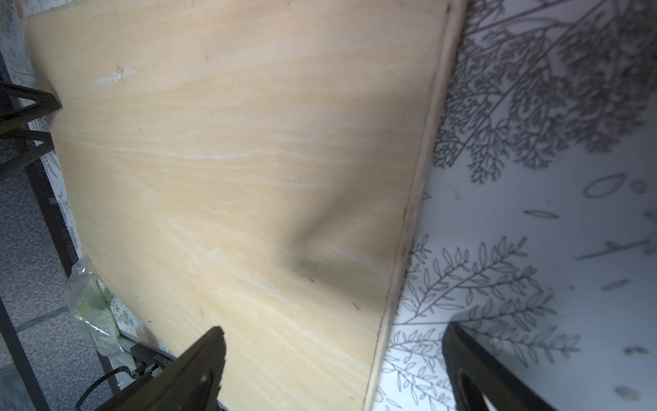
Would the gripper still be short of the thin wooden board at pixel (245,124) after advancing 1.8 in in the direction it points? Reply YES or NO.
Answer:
YES
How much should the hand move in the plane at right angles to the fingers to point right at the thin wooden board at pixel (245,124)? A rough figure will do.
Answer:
left by 2 in, up by 3 in
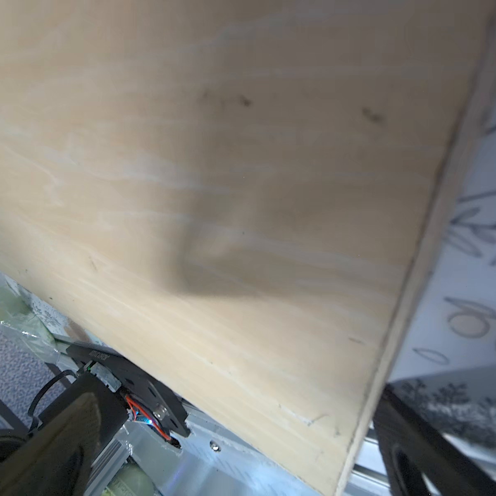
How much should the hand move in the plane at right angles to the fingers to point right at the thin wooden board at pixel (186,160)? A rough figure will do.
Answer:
left by 1 in, up by 3 in
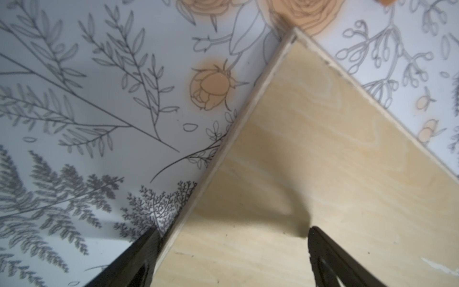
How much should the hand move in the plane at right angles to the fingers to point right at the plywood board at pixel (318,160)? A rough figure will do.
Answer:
right by 2 in, up by 1 in
